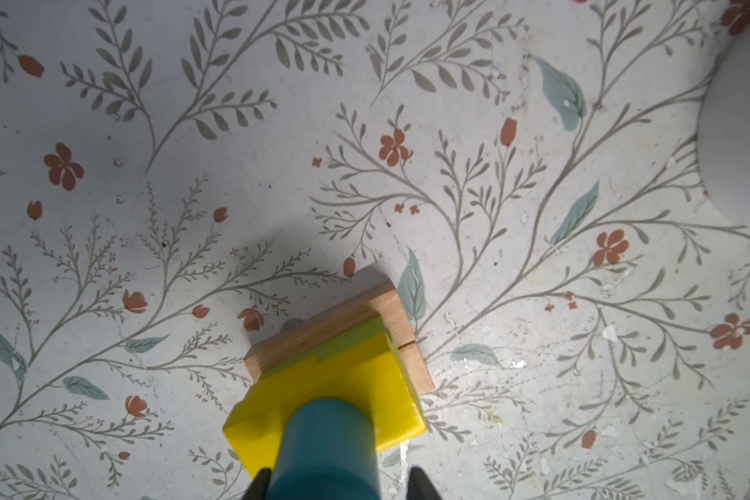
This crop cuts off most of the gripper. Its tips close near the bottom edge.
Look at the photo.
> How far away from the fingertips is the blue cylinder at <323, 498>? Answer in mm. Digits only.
15
